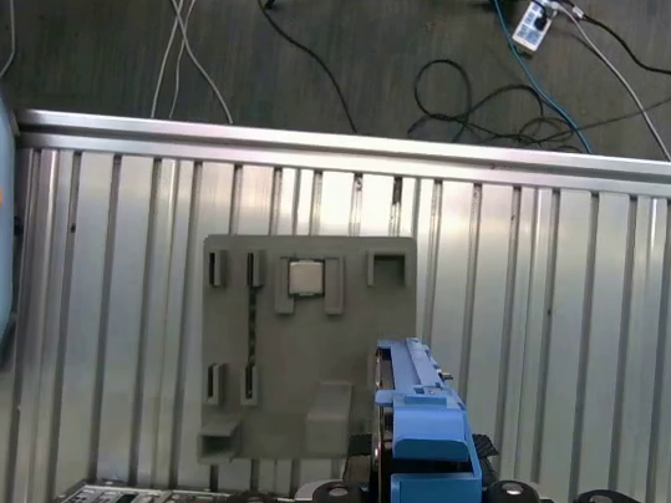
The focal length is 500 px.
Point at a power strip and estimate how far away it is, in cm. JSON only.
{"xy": [543, 14], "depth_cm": 132.7}
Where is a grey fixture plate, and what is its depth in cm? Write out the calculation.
Position in the image: (306, 338)
Opposite edges: (303, 458), (310, 237)
Span in pixels = sqrt((310 - 303)^2 + (458 - 237)^2) = 221 px
True span: about 21.5 cm
Distance = focal length * true span / span in pixels = 500 * 21.5 / 221 = 48.6 cm
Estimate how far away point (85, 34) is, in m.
1.330
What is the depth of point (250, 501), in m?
0.110
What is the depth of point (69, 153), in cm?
48.7
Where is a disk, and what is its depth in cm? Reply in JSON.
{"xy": [418, 443], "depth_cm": 12.1}
